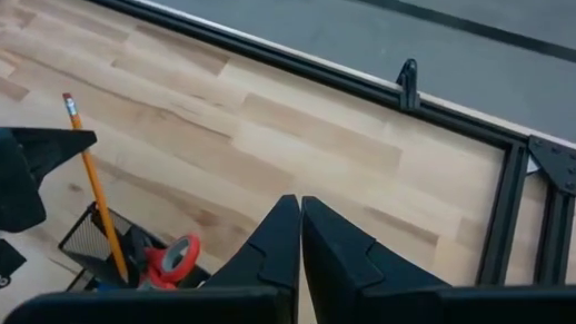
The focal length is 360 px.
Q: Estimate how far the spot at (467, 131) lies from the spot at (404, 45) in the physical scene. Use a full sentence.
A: The straight-line distance between the spot at (404, 45) and the spot at (467, 131) is 55.9 in.
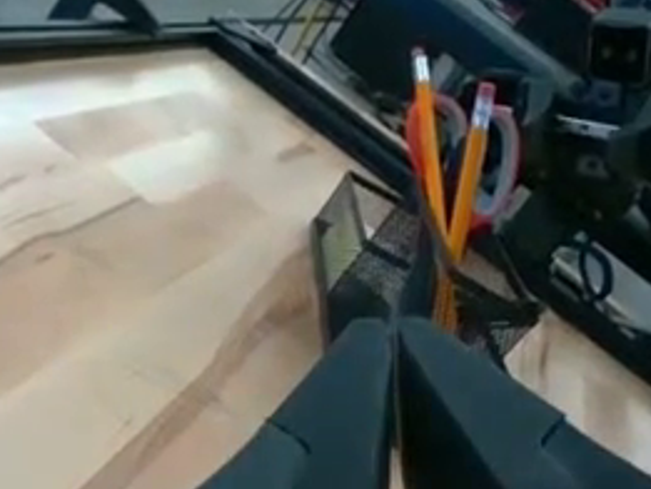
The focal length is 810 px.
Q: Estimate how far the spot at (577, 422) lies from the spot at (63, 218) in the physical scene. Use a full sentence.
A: The straight-line distance between the spot at (63, 218) and the spot at (577, 422) is 11.6 in.
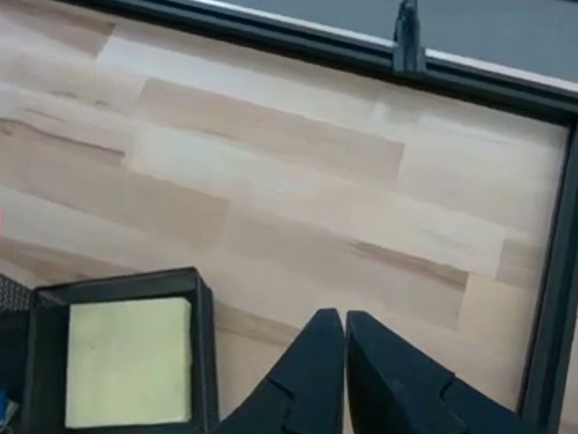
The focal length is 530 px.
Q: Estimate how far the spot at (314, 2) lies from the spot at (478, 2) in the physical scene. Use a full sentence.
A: The straight-line distance between the spot at (478, 2) and the spot at (314, 2) is 20.9 in.
